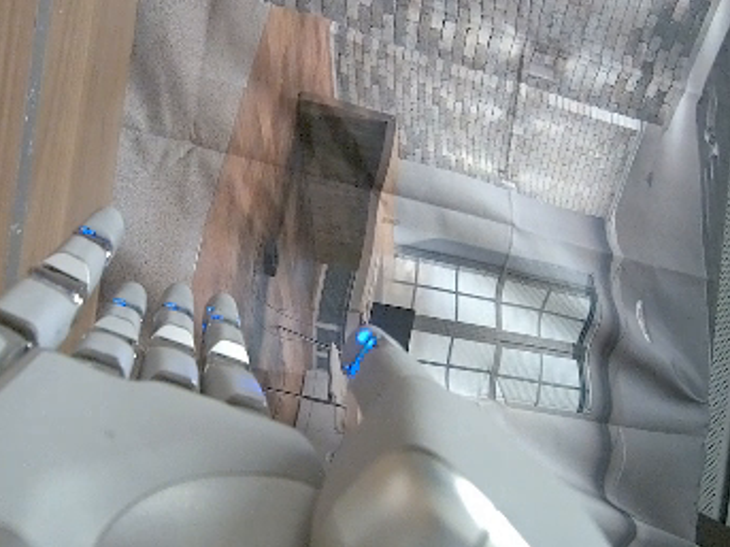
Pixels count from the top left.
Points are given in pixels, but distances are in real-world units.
| line length point (20,186) to point (686,147) | 83.2 cm |
| point (711,213) observed depth | 78.7 cm |
| point (665,496) depth (from camera) | 75.8 cm |
| direct distance point (592,360)–point (1,90) | 71.8 cm |
| point (726,448) distance to camera | 150.1 cm |
